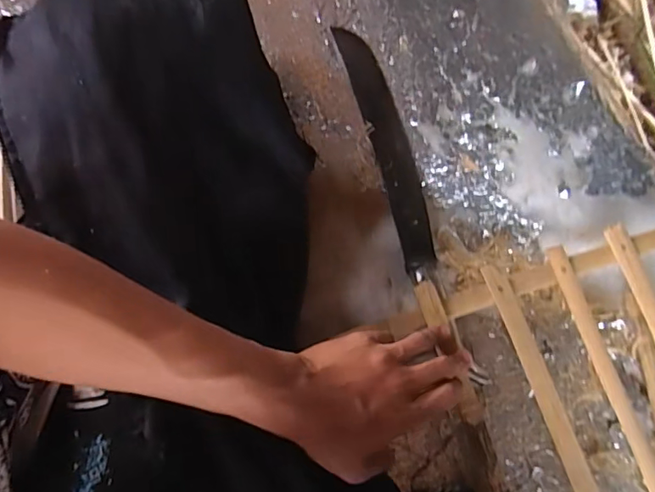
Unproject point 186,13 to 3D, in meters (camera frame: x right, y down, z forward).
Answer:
(-0.115, -0.190, 0.414)

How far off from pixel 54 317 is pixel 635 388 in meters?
0.504

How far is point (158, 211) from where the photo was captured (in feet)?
1.294

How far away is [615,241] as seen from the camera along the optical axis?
49.4 centimetres

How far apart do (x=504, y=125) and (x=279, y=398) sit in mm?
368

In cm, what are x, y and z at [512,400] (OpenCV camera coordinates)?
(17.7, 14.8, 48.6)

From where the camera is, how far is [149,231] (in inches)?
15.45

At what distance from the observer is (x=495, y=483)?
1.438ft

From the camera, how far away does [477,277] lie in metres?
0.512

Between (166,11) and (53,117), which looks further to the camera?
(166,11)

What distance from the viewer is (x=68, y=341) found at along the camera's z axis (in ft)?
0.949

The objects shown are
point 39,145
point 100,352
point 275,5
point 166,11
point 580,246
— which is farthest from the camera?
point 275,5

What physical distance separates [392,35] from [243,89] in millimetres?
221

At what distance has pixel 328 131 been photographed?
55.0cm

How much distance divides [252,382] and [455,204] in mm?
297

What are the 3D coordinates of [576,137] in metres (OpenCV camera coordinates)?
(0.264, -0.115, 0.537)

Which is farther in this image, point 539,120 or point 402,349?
point 539,120

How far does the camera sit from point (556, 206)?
0.515 m

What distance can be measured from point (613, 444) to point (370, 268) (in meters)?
0.281

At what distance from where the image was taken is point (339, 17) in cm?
57.2

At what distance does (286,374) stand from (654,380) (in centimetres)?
36.6

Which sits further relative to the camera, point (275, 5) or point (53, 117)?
point (275, 5)

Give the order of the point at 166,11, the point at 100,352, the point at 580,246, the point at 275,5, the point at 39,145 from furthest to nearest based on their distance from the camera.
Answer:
the point at 275,5 > the point at 580,246 > the point at 166,11 > the point at 39,145 > the point at 100,352
